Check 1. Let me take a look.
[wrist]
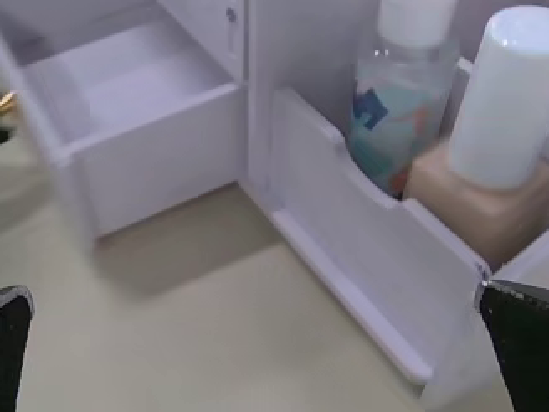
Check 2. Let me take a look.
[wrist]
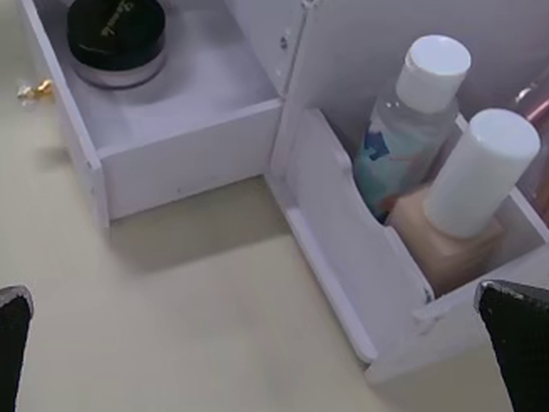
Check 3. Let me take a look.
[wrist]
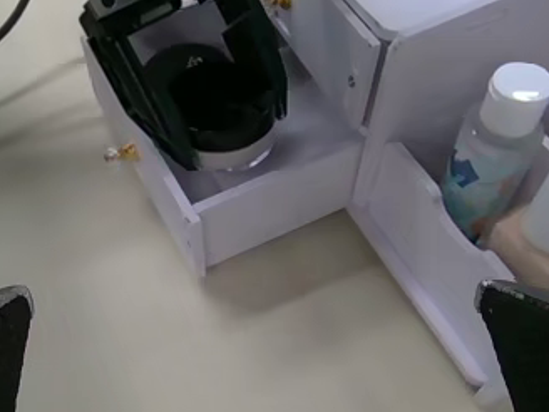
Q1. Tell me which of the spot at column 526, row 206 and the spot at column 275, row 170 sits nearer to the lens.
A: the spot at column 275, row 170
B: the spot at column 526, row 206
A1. B

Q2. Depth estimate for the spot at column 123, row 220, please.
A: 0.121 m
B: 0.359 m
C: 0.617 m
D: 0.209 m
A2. B

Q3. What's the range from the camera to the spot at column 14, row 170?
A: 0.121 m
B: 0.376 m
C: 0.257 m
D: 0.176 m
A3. B

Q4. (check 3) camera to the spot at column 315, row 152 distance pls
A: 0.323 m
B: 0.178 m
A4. A

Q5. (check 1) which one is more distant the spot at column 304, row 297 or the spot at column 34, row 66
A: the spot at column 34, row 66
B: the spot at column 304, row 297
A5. A

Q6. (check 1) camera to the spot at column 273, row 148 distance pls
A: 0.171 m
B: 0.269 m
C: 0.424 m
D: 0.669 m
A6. B

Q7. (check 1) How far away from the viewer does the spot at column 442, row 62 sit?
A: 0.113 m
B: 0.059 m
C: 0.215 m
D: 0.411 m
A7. C

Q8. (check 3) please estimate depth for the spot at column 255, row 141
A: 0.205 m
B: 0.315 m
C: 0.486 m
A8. B

